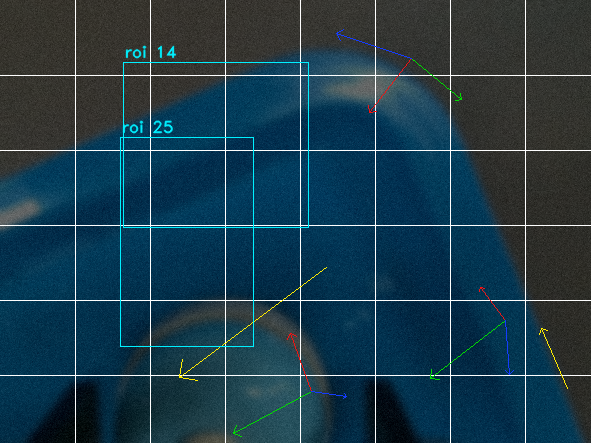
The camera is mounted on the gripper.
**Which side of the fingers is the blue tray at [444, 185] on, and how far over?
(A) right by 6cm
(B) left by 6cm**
A

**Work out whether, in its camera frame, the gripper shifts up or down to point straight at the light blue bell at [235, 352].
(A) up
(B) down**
A

